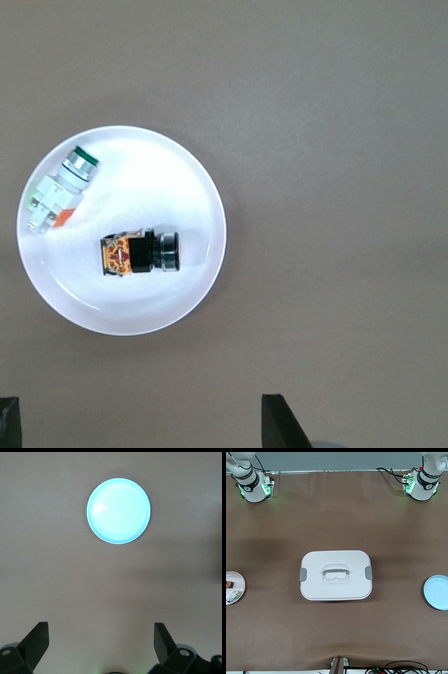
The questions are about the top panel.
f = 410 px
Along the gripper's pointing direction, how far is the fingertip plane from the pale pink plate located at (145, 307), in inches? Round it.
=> Counting only the direction the gripper points, the pale pink plate located at (145, 307) is ahead of the jaw tips by 9 inches.
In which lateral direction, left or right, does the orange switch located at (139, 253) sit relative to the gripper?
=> In this image, the orange switch located at (139, 253) sits on the gripper's left.
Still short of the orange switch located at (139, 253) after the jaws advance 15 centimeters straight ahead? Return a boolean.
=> True
